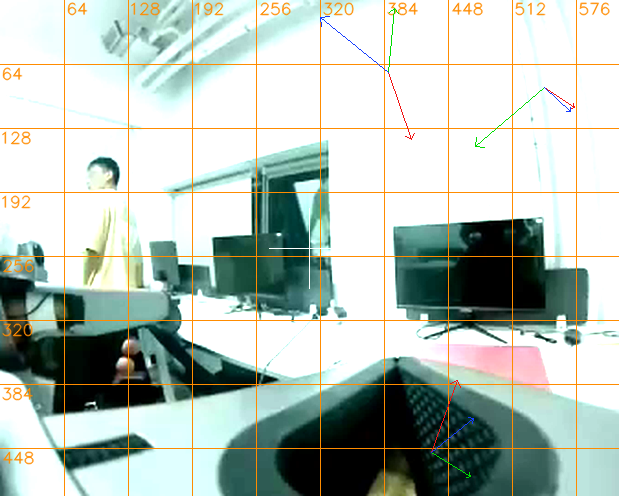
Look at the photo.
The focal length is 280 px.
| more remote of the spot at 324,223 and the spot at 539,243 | the spot at 324,223 |
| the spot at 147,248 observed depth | 3.11 m |
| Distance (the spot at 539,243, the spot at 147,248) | 3.50 m |
